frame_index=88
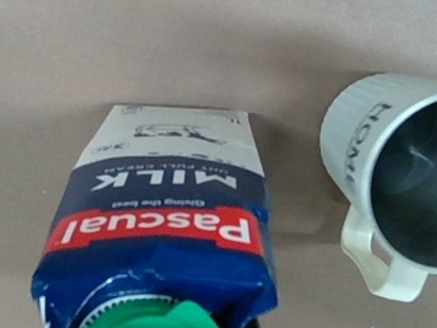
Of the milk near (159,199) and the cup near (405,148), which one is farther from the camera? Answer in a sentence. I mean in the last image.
Comparing the milk near (159,199) and the cup near (405,148), the more distant object is the cup.
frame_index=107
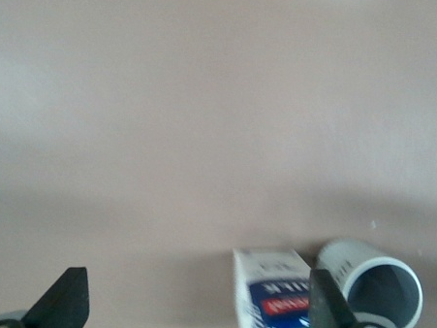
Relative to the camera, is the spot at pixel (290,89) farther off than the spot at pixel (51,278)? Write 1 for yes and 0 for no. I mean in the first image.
1
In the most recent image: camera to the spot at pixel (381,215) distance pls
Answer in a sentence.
The camera is separated from the spot at pixel (381,215) by 46.2 cm.
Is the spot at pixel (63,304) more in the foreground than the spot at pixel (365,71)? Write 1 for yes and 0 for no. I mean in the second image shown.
1
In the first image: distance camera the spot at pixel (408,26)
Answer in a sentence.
The distance between the camera and the spot at pixel (408,26) comes out to 31.7 cm.
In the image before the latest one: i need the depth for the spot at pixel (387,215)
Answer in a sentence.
The depth of the spot at pixel (387,215) is 30.3 cm.
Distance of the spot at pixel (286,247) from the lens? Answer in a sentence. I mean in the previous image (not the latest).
The z-distance from the camera to the spot at pixel (286,247) is 34.6 cm.
